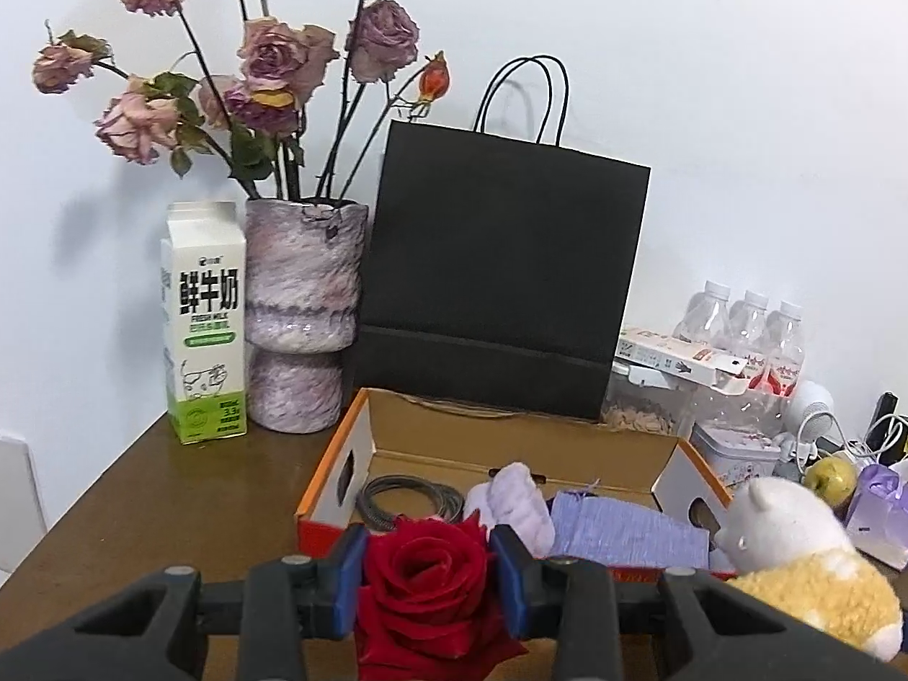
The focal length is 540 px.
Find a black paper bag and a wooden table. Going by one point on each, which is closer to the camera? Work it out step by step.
Black paper bag: at (500, 278), depth: about 49.9 cm
Wooden table: at (161, 494), depth: about 42.0 cm
Depths: 42.0 < 49.9
Answer: wooden table
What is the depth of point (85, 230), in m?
0.586
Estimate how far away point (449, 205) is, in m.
0.478
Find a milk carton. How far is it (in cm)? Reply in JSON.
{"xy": [205, 328], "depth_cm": 47.4}
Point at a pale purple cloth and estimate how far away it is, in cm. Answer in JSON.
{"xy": [622, 537], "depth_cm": 37.0}
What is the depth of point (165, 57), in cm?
50.5
